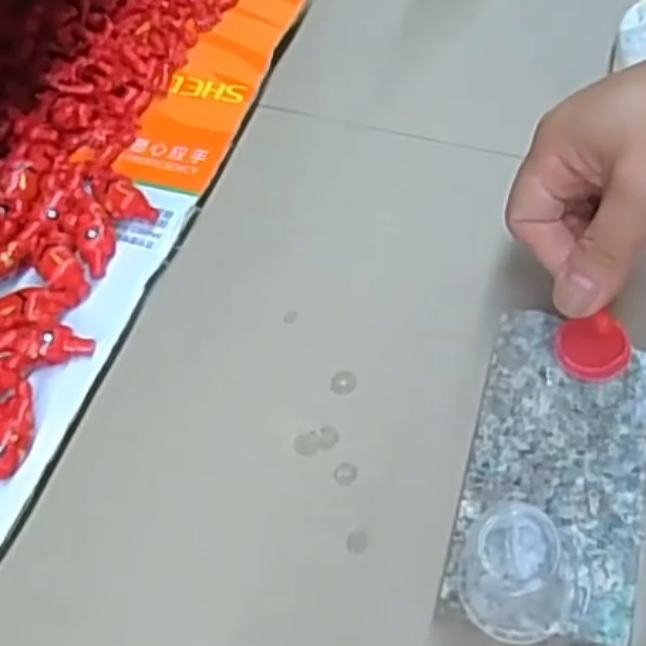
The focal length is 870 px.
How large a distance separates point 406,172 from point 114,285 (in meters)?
0.142

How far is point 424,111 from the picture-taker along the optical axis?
0.430 meters

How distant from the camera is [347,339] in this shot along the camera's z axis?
0.372m

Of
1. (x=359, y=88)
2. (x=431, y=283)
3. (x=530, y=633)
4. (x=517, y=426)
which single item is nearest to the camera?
(x=530, y=633)

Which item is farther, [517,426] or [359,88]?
[359,88]

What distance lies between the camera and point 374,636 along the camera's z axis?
0.314 metres

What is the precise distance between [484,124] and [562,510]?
0.653 ft

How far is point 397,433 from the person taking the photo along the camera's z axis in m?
0.348

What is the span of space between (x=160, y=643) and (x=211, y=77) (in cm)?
26.3

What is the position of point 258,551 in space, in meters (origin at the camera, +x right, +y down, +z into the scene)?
(-0.022, 0.081, 0.335)

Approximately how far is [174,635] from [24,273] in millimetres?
165

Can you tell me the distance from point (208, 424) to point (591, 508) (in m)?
0.150

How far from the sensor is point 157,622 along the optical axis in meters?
0.329

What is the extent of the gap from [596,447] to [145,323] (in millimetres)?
192

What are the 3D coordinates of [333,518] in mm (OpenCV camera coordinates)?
(5, 70, 336)

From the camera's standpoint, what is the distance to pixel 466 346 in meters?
0.361

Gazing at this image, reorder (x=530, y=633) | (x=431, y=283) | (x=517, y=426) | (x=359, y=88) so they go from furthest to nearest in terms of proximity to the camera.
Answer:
(x=359, y=88)
(x=431, y=283)
(x=517, y=426)
(x=530, y=633)

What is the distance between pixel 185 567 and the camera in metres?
0.336

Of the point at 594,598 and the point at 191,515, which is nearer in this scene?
the point at 594,598

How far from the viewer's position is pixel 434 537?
0.325 m

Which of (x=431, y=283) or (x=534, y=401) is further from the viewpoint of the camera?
(x=431, y=283)

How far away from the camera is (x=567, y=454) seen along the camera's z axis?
12.24 inches

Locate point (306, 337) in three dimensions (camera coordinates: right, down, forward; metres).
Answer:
(-0.006, 0.005, 0.376)
